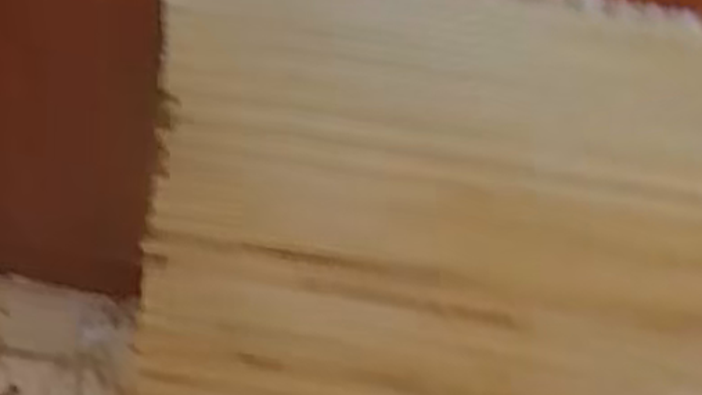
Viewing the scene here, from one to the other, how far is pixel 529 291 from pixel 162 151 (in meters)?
0.290

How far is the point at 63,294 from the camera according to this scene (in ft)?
3.261

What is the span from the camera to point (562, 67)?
0.685 meters

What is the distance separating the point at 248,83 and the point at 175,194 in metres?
0.106

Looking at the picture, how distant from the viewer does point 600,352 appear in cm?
74.4

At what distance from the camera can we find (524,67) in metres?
0.690

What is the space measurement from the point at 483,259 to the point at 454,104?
0.385 ft

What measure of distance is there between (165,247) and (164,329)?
0.070 metres

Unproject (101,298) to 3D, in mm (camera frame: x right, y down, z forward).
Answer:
(-252, 102, 999)

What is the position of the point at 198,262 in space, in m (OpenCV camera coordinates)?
(-0.119, 0.051, 0.774)

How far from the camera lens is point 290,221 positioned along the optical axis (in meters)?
0.749

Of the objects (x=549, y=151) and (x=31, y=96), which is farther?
(x=31, y=96)

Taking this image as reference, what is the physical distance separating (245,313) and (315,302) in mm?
57

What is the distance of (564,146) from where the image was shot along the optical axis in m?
0.706

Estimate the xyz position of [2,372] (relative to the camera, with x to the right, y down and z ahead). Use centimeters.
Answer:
(-34.5, 17.2, 97.3)

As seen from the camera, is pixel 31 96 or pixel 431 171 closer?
pixel 431 171

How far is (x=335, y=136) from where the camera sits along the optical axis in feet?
2.383

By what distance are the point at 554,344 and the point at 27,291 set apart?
0.542m

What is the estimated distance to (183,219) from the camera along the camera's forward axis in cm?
76.2

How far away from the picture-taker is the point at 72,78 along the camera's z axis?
0.783 meters
